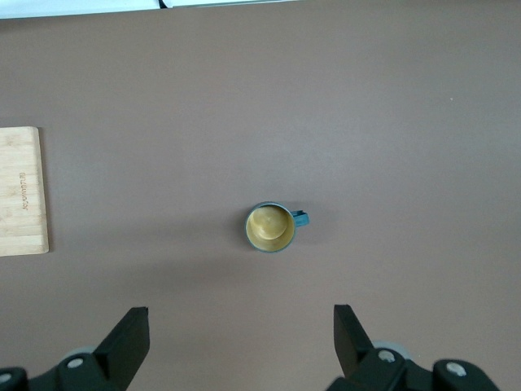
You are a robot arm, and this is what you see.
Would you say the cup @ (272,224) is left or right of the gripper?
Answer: Right.
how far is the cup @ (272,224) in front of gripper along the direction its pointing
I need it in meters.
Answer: About 0.43 meters.
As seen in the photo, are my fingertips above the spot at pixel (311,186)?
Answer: No.
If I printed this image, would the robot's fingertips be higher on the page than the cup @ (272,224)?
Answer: No.
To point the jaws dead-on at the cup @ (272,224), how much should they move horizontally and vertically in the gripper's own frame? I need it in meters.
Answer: 0.03 meters to the right, 0.04 meters down.
